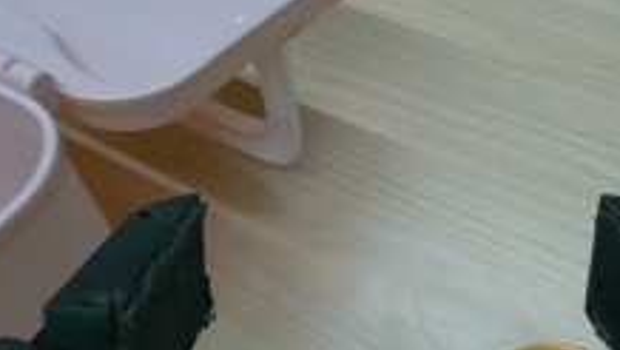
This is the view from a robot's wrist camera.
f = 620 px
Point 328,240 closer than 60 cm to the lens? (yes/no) yes
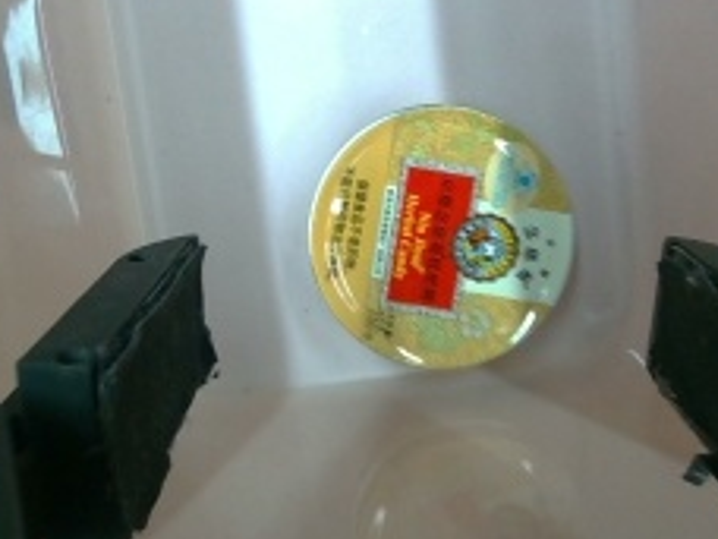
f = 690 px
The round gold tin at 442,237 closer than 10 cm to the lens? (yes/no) no
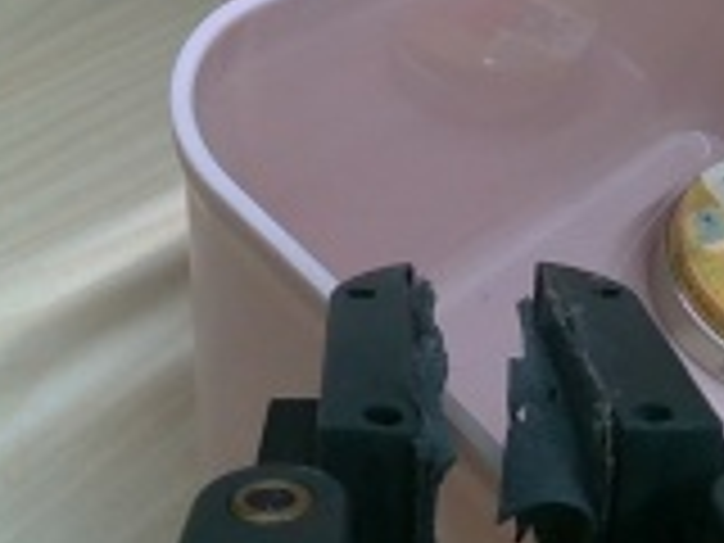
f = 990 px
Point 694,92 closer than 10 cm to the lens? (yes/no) no
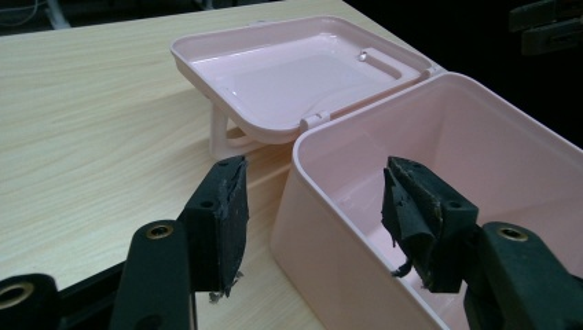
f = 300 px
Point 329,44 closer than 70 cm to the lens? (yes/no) yes
